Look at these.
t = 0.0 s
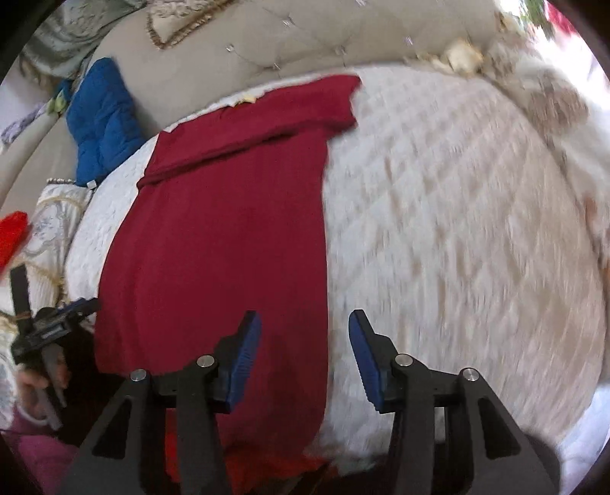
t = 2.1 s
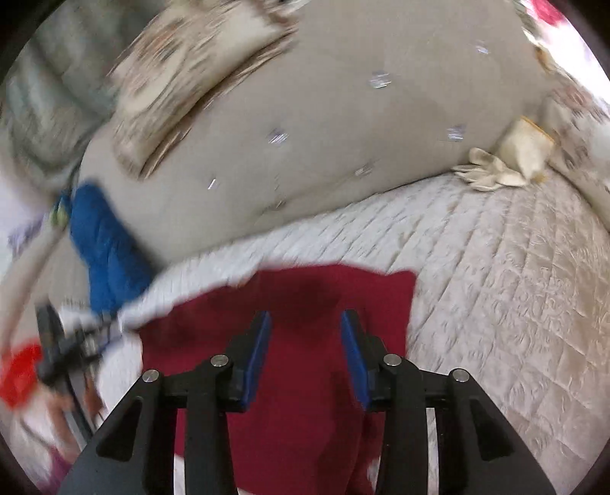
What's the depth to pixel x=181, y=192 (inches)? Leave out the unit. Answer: 17
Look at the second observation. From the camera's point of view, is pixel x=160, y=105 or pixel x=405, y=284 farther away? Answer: pixel x=160, y=105
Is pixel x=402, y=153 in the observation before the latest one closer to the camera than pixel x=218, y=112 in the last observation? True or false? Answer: true
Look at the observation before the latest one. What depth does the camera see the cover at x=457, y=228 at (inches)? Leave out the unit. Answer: 5
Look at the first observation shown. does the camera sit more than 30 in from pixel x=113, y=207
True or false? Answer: false
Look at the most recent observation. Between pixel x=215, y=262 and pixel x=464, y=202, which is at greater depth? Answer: pixel x=215, y=262
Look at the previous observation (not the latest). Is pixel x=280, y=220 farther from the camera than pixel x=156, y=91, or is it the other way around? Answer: pixel x=156, y=91
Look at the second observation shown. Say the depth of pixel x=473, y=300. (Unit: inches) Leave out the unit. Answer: 6
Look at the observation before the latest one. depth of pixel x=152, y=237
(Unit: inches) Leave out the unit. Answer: 9
